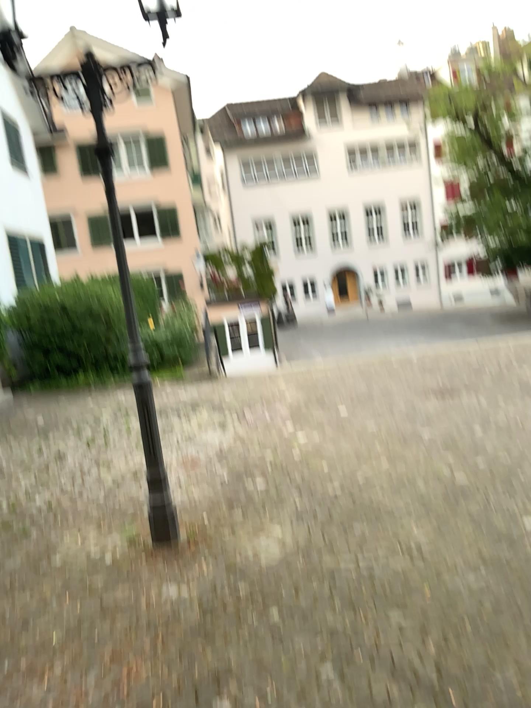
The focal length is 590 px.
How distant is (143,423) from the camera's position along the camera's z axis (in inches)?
151

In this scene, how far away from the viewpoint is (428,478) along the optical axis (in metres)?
4.77

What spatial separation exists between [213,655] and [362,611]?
0.75m

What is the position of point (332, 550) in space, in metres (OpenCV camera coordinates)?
(0.40, 1.21, 3.62)

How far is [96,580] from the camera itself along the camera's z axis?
3557 millimetres

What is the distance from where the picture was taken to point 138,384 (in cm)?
370

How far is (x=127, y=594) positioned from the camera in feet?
10.9

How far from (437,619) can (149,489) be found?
6.53 feet

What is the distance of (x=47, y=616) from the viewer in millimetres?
3172

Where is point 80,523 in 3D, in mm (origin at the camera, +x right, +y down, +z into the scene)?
(-1456, 1334, 4629)

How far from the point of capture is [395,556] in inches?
136

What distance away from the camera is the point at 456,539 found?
3.59 m

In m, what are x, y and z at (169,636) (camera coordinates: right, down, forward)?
(-0.47, 1.35, 2.82)

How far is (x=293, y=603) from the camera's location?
3006 mm
